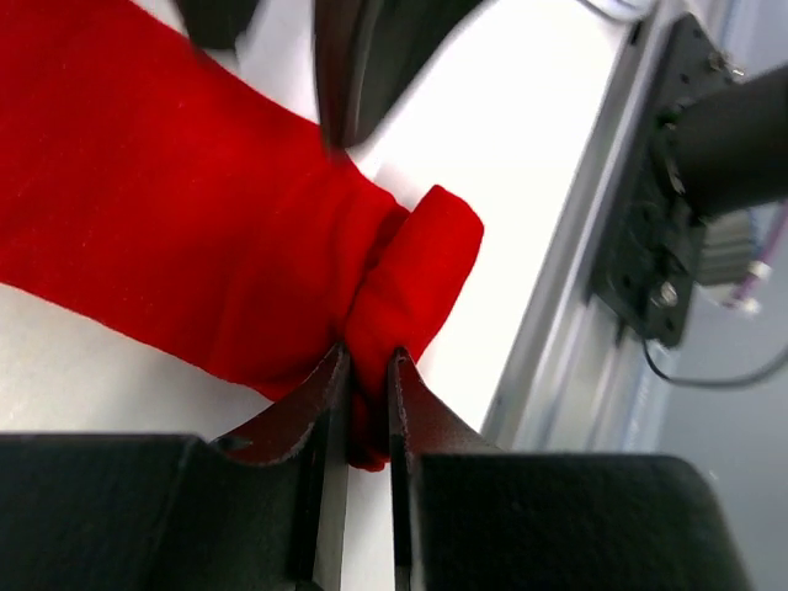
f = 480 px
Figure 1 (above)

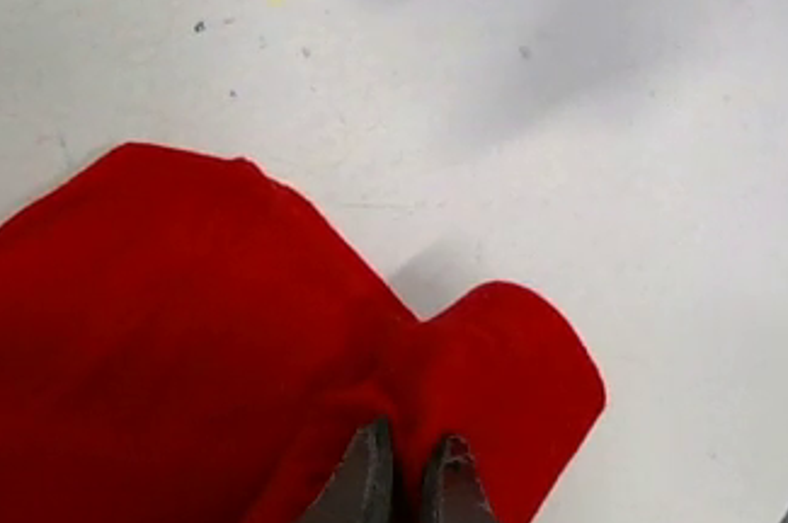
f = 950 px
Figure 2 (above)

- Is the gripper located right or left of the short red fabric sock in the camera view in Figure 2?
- right
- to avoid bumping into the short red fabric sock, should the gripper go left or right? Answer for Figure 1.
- right
